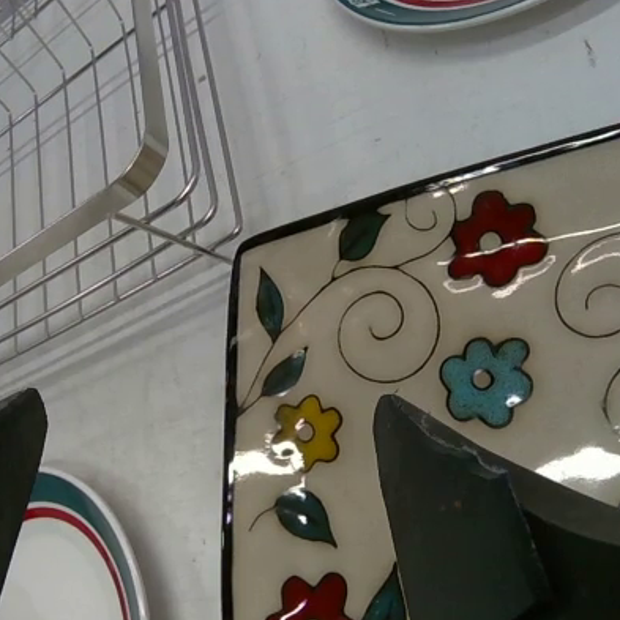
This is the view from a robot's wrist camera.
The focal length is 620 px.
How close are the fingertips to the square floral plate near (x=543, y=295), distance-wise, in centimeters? 15.7 cm
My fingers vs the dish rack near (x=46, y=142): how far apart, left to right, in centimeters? 14.6 cm to the left
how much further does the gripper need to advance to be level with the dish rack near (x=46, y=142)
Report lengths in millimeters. 351 mm
